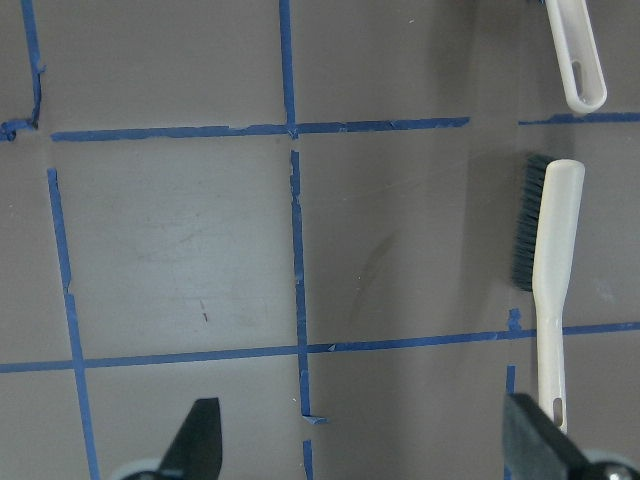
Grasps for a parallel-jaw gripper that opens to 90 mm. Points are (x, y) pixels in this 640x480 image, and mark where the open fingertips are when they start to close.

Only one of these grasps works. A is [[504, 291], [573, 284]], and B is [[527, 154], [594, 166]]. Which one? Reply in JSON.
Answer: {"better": "A", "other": "off_balance"}

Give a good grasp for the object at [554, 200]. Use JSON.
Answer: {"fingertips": [[505, 294], [575, 265]]}

